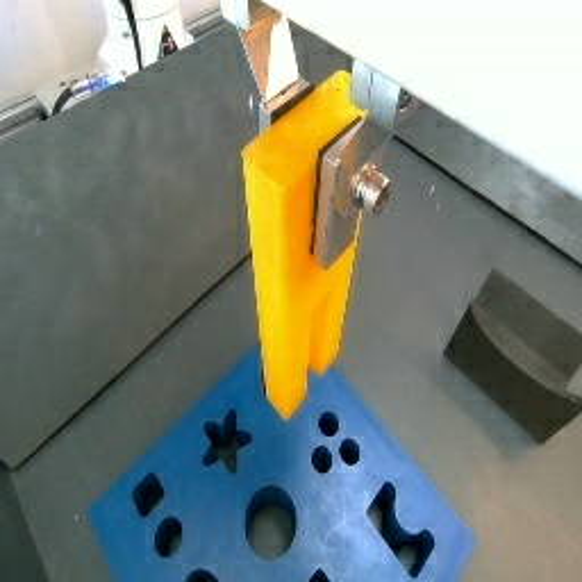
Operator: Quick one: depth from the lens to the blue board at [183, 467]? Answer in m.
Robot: 0.311 m.
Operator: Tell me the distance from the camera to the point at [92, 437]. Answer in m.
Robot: 0.372 m.
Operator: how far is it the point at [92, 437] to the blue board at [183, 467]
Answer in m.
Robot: 0.129 m.
